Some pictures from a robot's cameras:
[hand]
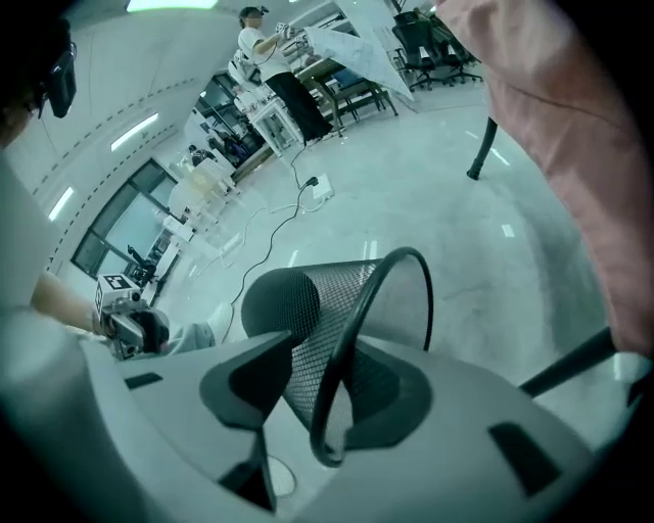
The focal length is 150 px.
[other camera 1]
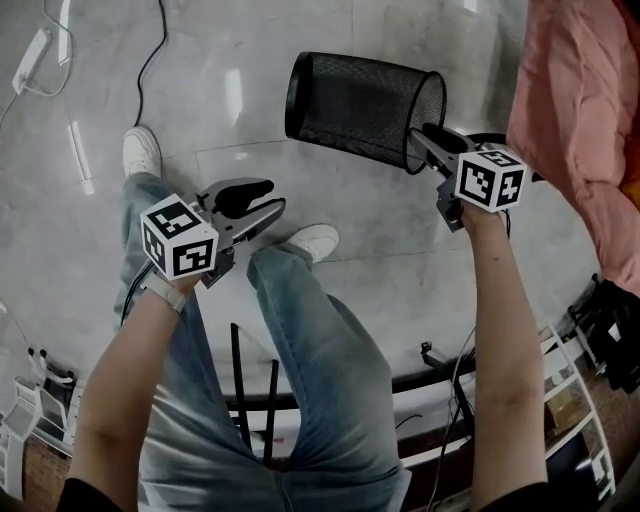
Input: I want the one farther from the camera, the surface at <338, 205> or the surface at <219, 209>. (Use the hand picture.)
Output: surface at <219, 209>
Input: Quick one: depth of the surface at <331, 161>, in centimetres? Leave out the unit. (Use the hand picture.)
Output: 91.8
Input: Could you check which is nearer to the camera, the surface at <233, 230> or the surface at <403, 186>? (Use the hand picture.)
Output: surface at <403, 186>
